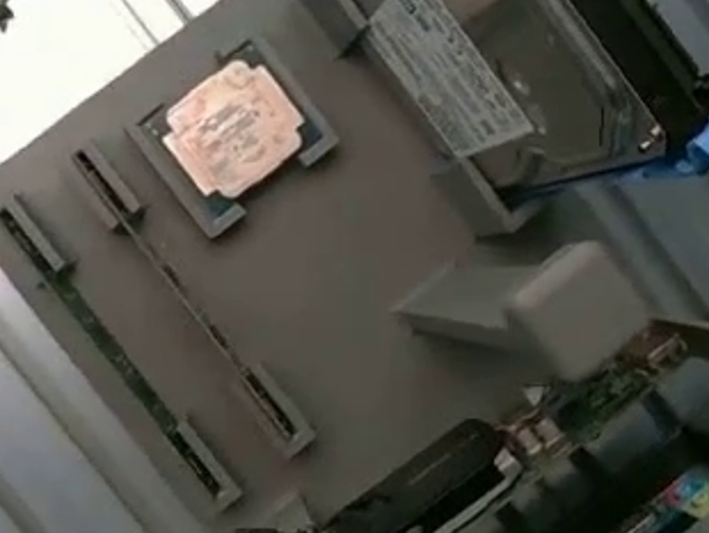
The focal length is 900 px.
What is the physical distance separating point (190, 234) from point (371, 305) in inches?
3.10

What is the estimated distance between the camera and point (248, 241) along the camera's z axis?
0.361m

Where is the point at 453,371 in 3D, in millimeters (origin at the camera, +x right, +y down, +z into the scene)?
(39, 43, 376)

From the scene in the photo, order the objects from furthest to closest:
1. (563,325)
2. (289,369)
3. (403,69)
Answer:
1. (289,369)
2. (403,69)
3. (563,325)

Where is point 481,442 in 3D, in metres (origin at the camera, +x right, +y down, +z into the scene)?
(0.043, 0.061, 0.319)

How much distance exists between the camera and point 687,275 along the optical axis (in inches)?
16.11

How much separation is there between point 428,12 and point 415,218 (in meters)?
0.104

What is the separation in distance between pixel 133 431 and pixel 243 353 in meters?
0.055

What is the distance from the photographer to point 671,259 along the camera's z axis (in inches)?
16.06

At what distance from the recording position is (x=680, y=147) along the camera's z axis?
23.9 cm

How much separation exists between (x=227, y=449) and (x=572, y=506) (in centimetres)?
14.9

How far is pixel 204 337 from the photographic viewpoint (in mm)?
357

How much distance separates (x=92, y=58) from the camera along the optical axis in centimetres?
35.8

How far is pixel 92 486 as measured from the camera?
0.355m

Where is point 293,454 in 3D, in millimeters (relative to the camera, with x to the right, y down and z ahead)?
(-24, 72, 343)

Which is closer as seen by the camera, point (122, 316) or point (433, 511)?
point (433, 511)

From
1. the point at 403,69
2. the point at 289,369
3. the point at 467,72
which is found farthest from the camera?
the point at 289,369

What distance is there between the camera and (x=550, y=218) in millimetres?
387

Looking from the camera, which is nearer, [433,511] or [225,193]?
[433,511]

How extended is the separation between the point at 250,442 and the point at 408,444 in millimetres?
64

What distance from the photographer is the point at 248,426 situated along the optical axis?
0.360 metres

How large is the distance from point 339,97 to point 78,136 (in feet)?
0.348

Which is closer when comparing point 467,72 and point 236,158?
point 467,72
